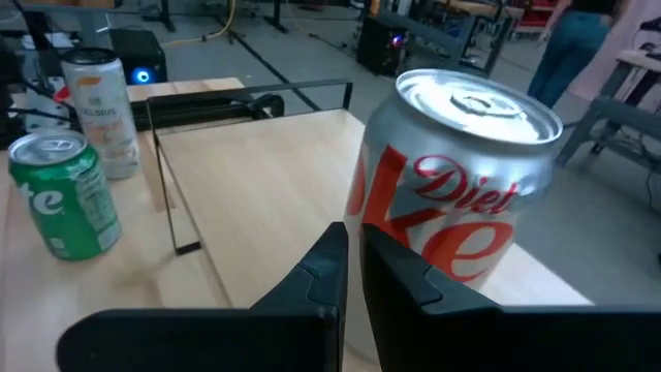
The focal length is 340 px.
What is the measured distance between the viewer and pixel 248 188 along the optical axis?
0.250 metres

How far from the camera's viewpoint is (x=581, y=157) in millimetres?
2619

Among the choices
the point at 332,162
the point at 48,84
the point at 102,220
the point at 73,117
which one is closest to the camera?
the point at 332,162

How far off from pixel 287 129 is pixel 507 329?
1.015ft

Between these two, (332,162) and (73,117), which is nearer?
(332,162)

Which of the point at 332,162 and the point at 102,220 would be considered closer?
the point at 332,162

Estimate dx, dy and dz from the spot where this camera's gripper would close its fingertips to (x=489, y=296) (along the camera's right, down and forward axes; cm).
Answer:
(8.6, 4.9, 9.3)

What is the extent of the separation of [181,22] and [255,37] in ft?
2.992

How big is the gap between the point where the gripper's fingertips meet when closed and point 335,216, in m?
0.131

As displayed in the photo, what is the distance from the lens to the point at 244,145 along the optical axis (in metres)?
0.296

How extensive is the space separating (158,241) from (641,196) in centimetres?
298.1

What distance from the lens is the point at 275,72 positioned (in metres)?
2.898

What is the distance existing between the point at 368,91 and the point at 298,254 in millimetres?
3001

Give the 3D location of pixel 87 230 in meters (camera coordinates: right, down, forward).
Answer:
(-0.234, 0.044, 0.320)

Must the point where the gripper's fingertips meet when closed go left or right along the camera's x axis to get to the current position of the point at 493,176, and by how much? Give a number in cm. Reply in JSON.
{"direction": "right", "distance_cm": 4.4}

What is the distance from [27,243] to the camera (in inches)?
13.79

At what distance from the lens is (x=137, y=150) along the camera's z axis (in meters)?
0.454

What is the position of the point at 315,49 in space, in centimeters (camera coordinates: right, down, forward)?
(-17.2, -154.7, 382.6)

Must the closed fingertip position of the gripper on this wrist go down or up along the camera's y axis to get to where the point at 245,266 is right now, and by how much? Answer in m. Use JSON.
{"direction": "down", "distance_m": 0.029}

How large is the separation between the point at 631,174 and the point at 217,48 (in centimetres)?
373.9

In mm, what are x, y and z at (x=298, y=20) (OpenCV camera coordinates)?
(-433, -2254, 4583)

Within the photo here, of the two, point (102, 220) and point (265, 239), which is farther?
point (102, 220)

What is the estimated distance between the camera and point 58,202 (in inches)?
11.35

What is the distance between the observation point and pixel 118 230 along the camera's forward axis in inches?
14.14

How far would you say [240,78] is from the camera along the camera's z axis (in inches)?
112.46

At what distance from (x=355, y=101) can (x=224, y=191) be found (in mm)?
2687

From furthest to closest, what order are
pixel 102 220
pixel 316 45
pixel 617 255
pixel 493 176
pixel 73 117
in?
pixel 316 45, pixel 617 255, pixel 73 117, pixel 102 220, pixel 493 176
